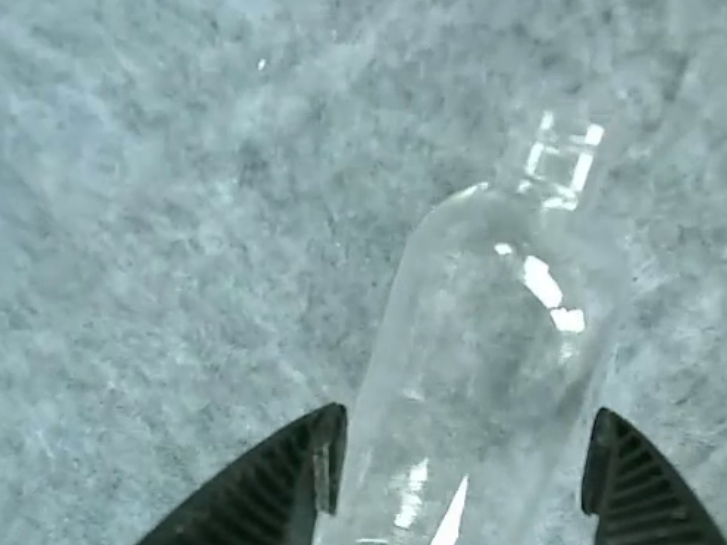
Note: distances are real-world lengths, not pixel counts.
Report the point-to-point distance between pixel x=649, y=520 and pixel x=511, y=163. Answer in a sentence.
The distance separating pixel x=649, y=520 and pixel x=511, y=163 is roughly 7.1 cm.
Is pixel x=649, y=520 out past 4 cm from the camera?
yep
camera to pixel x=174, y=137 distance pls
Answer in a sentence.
The distance from the camera to pixel x=174, y=137 is 13.3 cm.
